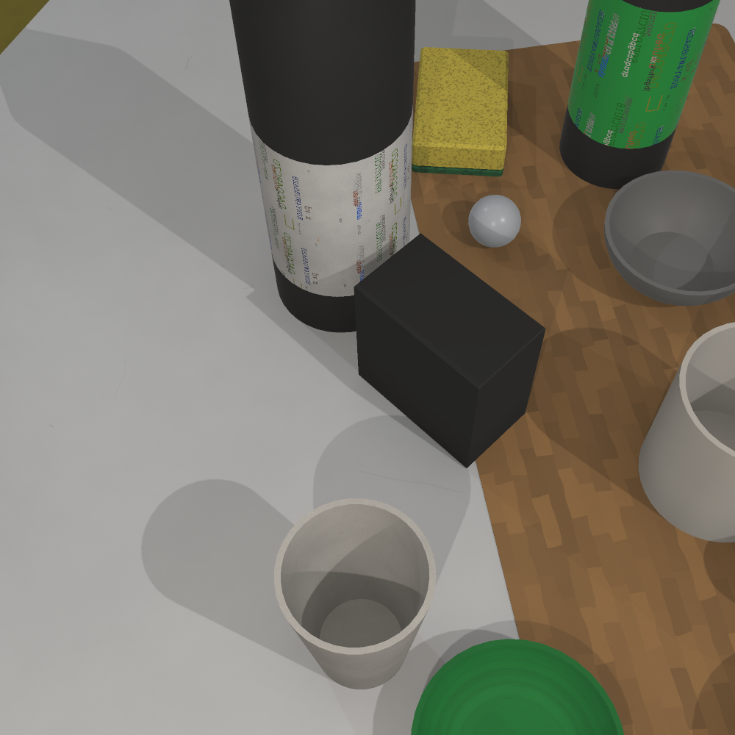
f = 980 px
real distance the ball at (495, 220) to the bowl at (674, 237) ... 12.7 centimeters
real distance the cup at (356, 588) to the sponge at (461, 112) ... 34.9 centimeters
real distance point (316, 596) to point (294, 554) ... 5.9 centimeters
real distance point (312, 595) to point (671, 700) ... 19.5 centimeters
